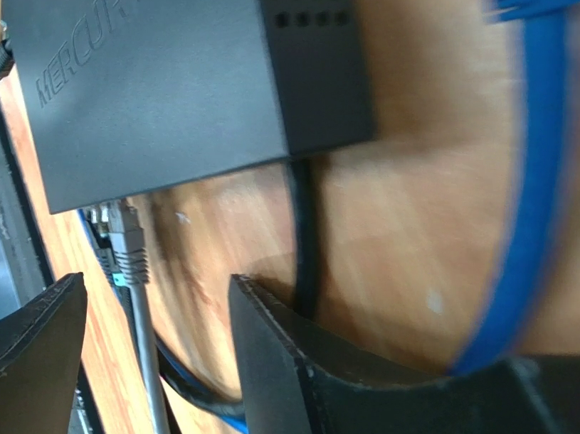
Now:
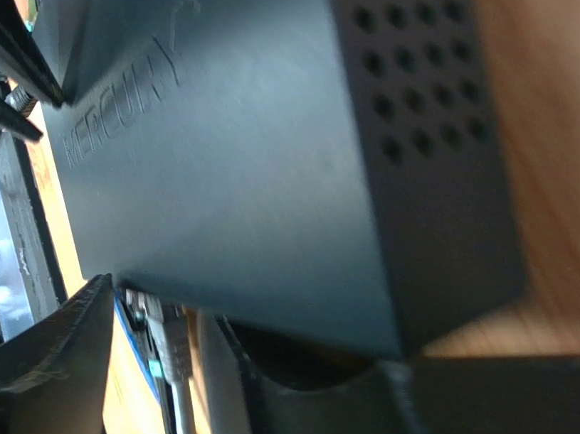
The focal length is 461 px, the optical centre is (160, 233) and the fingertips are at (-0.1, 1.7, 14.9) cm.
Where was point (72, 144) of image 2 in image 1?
[46, 83]
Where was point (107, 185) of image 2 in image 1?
[77, 108]
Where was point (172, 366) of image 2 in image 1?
[131, 272]
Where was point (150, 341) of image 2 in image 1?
[114, 256]
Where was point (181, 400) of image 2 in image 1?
[139, 301]
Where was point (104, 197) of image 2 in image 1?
[75, 120]
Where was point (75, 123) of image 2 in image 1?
[48, 62]
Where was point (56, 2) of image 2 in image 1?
out of view
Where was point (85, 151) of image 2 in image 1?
[57, 86]
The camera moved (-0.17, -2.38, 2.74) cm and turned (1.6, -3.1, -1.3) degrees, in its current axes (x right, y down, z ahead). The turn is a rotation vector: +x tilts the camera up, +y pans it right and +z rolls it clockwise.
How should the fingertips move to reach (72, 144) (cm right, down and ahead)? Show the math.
Match in image 1: (46, 83)
Lens distortion: small
Without the rotation = (46, 83) rotated by (-1.6, 3.1, 1.3) degrees = (76, 97)
Shift in y = 97 - 144 = -47 px
Pixels from centre = 97 - 233 = -136 px
Depth = (focal length * move down - pixels from centre * move ahead) / shift = (461 * (-2.38) - (-136) * 2.74) / (-47) = (-1097.18 - (-372.64)) / (-47) = -724.54 / (-47) = 15.4 cm
Right of the camera = (x - centre x) * depth / focal length = (72 - 160) * 15.4 / 461 = -2.9 cm
Down from the camera = (y - centre y) * depth / focal length = (144 - 233) * 15.4 / 461 = -3.0 cm
From the fingertips = (right, down, depth) - fingertips = (-2.9, -3.0, 15.4) - (-0.1, 1.7, 14.9) = (-2.8, -4.7, 0.5) cm
Between the fingers? no
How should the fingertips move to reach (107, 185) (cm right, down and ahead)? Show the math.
Match in image 1: (77, 108)
Lens distortion: small
Without the rotation = (77, 108) rotated by (-1.6, 3.1, 1.3) degrees = (106, 121)
Shift in y = 121 - 185 = -64 px
Pixels from centre = 121 - 233 = -112 px
Depth = (focal length * move down - pixels from centre * move ahead) / shift = (461 * (-2.38) - (-112) * 2.74) / (-64) = (-1097.18 - (-306.88)) / (-64) = -790.3 / (-64) = 12.3 cm
Right of the camera = (x - centre x) * depth / focal length = (107 - 160) * 12.3 / 461 = -1.4 cm
Down from the camera = (y - centre y) * depth / focal length = (185 - 233) * 12.3 / 461 = -1.3 cm
From the fingertips = (right, down, depth) - fingertips = (-1.4, -1.3, 12.3) - (-0.1, 1.7, 14.9) = (-1.3, -3.0, -2.6) cm
Between the fingers? no
